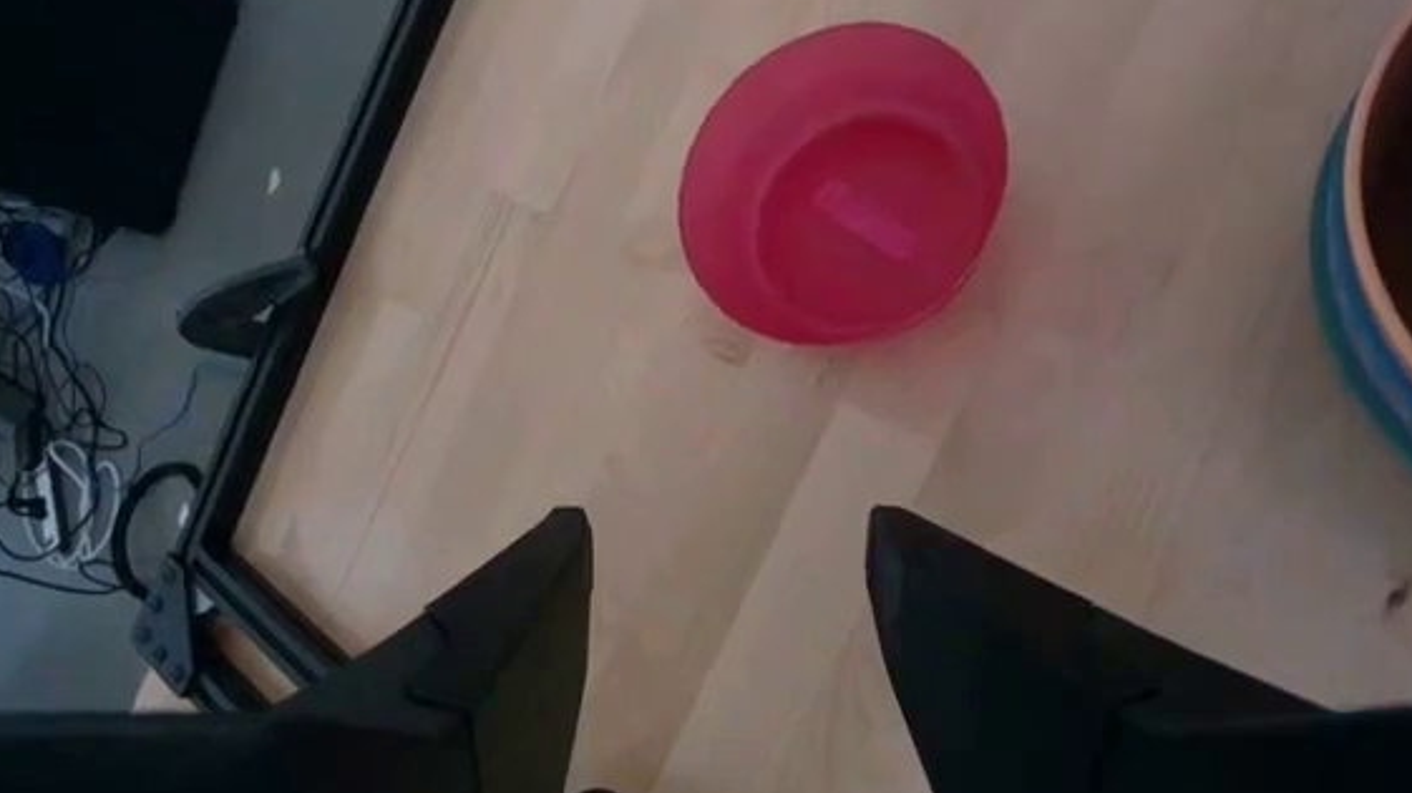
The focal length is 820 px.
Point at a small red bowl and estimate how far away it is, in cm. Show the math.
Location: (846, 157)
Endpoints: (843, 26), (843, 341)
Size in the image = 341 - 26 = 315 px
Physical size ~ 11.4 cm
Distance = focal length * physical size / size in the image = 820 * 11.4 / 315 = 29.7 cm
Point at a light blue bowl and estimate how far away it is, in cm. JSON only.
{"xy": [1410, 421], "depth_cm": 17.5}
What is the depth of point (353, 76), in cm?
163.9
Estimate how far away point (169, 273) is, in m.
1.863
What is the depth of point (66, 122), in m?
1.675
